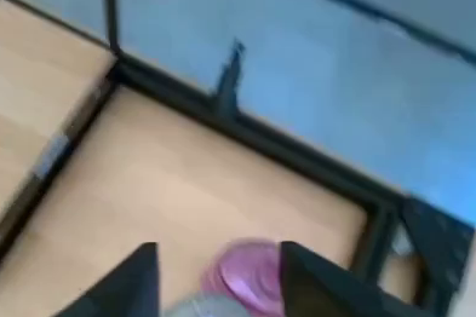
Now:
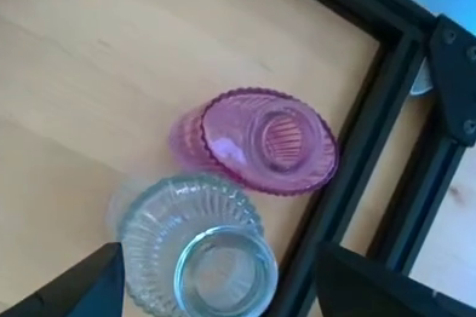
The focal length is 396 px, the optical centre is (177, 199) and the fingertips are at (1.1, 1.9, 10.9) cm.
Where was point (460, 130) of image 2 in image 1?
[444, 280]
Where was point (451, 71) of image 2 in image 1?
[425, 234]
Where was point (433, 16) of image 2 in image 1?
[401, 194]
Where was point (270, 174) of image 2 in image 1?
[268, 301]
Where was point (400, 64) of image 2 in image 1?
[381, 228]
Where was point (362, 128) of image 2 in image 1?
[358, 276]
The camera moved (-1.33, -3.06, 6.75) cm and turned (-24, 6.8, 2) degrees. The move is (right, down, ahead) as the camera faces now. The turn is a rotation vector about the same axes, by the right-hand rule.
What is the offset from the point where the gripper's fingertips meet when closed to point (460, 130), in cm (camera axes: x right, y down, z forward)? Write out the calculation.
In image 1: (444, 280)
Lens distortion: small
With the camera's turn undone = (444, 280) rotated by (24, -6.8, -2) degrees = (382, 104)
Shift in x = 382 - 460 = -78 px
Pixels from centre = 382 - 177 = 205 px
Depth = (focal length * move right - pixels from centre * move ahead) / shift = (396 * (-1.33) - 205 * 6.75) / (-78) = (-526.68 - 1383.75) / (-78) = -1910.43 / (-78) = 24.5 cm
Right of the camera ~ 17.8 cm
Down from the camera ~ -4.3 cm
From the fingertips = (right, down, depth) - fingertips = (17.8, -4.3, 24.5) - (1.1, 1.9, 10.9) = (16.7, -6.2, 13.6) cm
Would the fingertips close on that exact spot? no
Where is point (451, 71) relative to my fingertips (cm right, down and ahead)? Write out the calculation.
In image 1: (425, 234)
Lens distortion: small
With the camera's turn undone = (425, 234) rotated by (24, -6.8, -2) degrees = (373, 58)
Shift in x = 373 - 451 = -78 px
Pixels from centre = 373 - 177 = 196 px
Depth = (focal length * move right - pixels from centre * move ahead) / shift = (396 * (-1.33) - 196 * 6.75) / (-78) = (-526.68 - 1323) / (-78) = -1849.68 / (-78) = 23.7 cm
Right of the camera ~ 16.6 cm
Down from the camera ~ -7.7 cm
From the fingertips = (right, down, depth) - fingertips = (16.6, -7.7, 23.7) - (1.1, 1.9, 10.9) = (15.5, -9.6, 12.8) cm
Would the fingertips close on that exact spot? no
